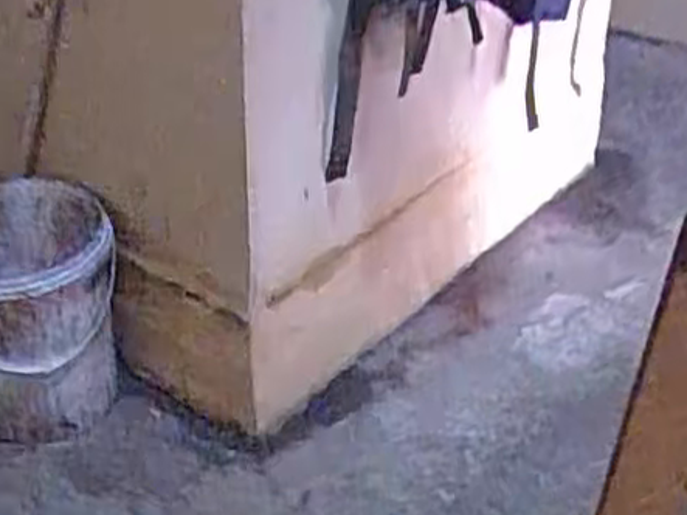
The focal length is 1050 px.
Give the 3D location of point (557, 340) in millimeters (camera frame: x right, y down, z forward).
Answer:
(396, 156, 2046)

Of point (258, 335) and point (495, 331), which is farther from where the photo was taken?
point (495, 331)

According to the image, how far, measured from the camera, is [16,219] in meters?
1.651

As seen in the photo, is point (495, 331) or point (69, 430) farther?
point (495, 331)

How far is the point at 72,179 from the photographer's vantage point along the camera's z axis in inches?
64.17

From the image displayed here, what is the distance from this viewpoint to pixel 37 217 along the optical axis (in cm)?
164.5

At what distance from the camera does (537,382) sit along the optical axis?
1840 millimetres

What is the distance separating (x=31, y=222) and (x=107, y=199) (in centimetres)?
15.3

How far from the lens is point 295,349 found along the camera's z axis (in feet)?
5.856

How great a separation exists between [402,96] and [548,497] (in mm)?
681

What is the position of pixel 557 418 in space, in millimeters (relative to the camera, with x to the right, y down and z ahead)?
(348, 265, 1799)

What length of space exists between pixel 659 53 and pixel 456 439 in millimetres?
1244

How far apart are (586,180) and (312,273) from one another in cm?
90.4

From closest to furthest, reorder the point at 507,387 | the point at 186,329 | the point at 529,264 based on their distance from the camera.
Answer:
1. the point at 186,329
2. the point at 507,387
3. the point at 529,264

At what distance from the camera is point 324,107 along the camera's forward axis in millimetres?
1659

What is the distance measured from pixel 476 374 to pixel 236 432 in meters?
0.454

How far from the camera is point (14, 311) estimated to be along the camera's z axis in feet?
4.971

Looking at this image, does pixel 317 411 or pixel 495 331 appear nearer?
pixel 317 411

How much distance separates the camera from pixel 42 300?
1512mm

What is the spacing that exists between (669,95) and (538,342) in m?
0.873

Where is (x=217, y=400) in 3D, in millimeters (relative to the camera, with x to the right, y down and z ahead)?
(-216, 248, 1795)

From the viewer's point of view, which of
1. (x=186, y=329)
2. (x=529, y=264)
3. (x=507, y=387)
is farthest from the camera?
(x=529, y=264)

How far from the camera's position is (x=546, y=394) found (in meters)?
1.822
